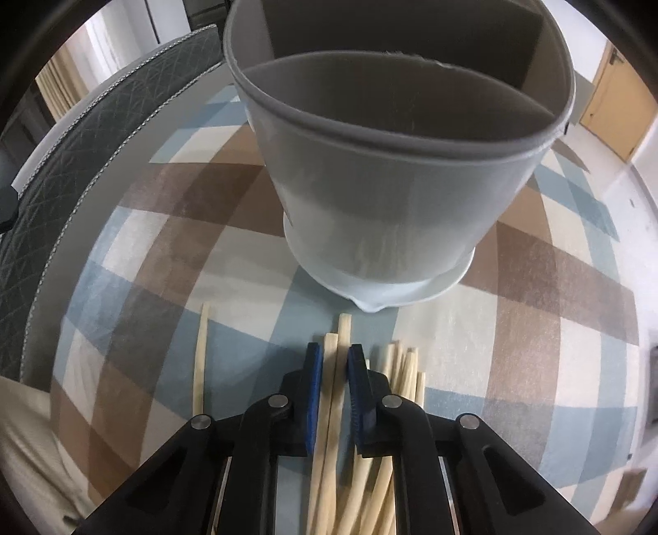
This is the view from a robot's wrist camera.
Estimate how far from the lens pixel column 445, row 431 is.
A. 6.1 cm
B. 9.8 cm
A
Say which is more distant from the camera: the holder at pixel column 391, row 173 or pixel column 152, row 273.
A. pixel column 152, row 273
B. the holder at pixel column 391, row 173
A
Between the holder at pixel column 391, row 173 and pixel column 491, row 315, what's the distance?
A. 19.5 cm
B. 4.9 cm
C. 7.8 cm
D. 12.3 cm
D
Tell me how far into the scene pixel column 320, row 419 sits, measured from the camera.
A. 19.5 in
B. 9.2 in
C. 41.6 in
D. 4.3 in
D
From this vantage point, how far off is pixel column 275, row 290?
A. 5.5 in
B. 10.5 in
A
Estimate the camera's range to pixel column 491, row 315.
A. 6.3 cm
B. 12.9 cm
B
